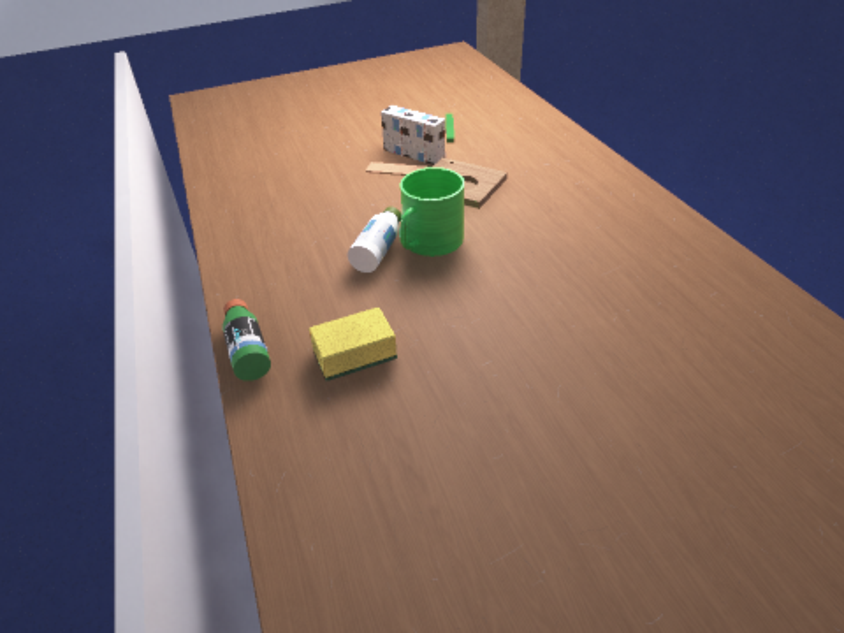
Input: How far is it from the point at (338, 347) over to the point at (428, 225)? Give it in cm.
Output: about 25 centimetres
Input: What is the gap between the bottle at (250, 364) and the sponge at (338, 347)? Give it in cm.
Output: about 5 centimetres
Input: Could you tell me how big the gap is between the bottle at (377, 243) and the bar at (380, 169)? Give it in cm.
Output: about 16 centimetres
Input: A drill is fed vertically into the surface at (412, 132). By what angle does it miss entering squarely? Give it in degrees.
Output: about 90°
